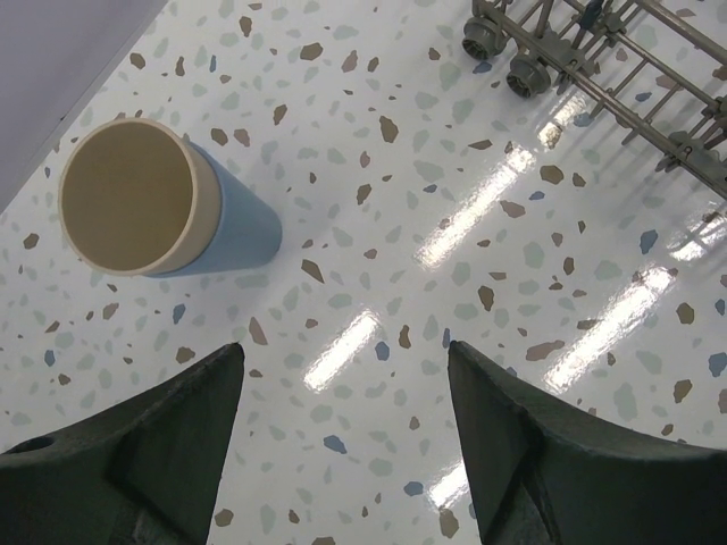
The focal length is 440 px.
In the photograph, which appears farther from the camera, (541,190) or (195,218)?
(541,190)

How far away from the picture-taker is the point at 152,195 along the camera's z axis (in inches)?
11.68

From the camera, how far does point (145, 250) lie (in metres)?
0.285

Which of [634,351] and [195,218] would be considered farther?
[634,351]

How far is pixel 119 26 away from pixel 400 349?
41.0cm

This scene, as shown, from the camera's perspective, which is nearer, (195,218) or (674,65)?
(195,218)

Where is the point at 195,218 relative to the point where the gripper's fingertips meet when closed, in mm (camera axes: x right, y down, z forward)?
(-86, -55, 89)

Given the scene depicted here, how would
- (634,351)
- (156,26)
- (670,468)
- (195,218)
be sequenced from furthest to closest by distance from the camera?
(156,26), (634,351), (195,218), (670,468)

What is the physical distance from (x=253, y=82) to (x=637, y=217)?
34.5cm

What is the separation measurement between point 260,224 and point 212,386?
229mm

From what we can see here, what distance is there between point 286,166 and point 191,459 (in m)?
0.323

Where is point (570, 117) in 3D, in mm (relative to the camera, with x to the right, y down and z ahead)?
(160, -127, 351)

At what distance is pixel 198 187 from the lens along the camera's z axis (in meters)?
0.235

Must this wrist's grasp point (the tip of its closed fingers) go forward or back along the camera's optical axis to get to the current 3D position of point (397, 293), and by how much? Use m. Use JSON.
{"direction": "forward", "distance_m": 0.221}

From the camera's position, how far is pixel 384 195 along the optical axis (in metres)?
0.375

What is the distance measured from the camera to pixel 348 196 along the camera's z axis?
0.381 m

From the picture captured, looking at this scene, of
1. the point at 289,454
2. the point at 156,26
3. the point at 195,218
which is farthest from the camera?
the point at 156,26

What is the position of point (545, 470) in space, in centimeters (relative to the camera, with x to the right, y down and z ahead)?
(2.9, 3.2, 7.2)

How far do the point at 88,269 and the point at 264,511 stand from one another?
28.0 cm

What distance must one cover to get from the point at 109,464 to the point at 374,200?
324 mm

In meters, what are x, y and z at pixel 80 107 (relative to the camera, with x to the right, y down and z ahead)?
(-0.288, -0.167, 0.434)

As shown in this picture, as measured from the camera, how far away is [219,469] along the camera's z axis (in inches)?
4.87

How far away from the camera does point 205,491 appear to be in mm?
112

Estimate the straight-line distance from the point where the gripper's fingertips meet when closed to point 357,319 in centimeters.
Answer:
22.7

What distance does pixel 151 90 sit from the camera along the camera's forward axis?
0.420 m

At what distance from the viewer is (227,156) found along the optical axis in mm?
403

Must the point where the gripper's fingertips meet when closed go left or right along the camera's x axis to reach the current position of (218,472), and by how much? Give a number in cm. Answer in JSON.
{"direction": "left", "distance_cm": 3.4}
